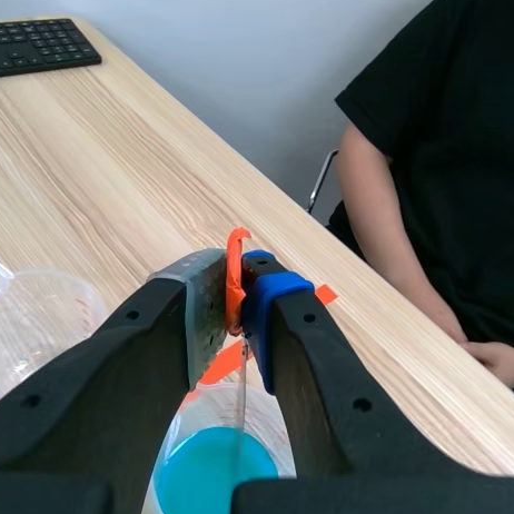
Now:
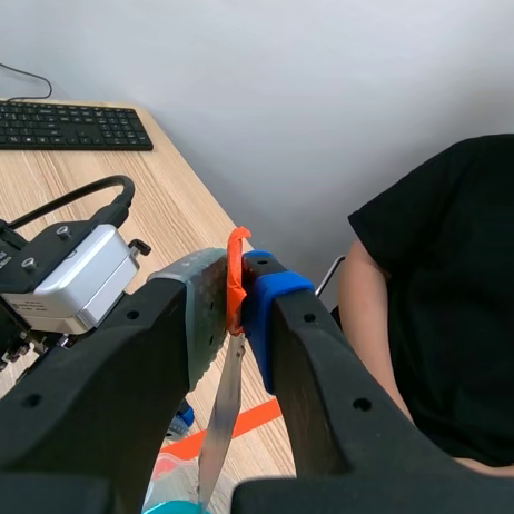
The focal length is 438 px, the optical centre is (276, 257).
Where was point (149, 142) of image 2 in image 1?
[96, 54]
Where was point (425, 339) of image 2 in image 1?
[440, 218]
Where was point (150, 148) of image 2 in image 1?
[99, 61]
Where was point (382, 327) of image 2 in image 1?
[391, 215]
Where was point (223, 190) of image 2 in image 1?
[192, 101]
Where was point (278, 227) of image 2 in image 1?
[260, 132]
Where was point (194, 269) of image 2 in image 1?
on the gripper
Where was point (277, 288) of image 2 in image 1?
on the gripper
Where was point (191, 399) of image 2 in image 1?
hidden
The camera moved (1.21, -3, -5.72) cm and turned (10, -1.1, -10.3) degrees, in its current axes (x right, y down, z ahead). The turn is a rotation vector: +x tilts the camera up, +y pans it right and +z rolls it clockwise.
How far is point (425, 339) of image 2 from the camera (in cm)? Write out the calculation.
Same point in image 1: (440, 218)
Lens distortion: small
Without the rotation = (440, 218) rotated by (-10, 1.1, 10.3) degrees = (448, 325)
Shift in x = 448 - 425 = 23 px
Pixels from centre = 448 - 276 = 172 px
Depth = (focal length × move right - pixels from centre × move ahead) / shift = (438 × 1.21 - 172 × (-5.72)) / 23 = (529.98 - (-983.84)) / 23 = 1513.82 / 23 = 65.8 cm
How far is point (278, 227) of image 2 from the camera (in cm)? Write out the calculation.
Same point in image 1: (260, 132)
Lens distortion: small
Without the rotation = (260, 132) rotated by (-10, 1.1, 10.3) degrees = (284, 211)
Shift in y = 211 - 227 = -16 px
Pixels from centre = 211 - 257 = -46 px
Depth = (focal length × move down - pixels from centre × move ahead) / shift = (438 × (-3) - (-46) × (-5.72)) / (-16) = (-1314 - 263.12) / (-16) = -1577.12 / (-16) = 98.6 cm
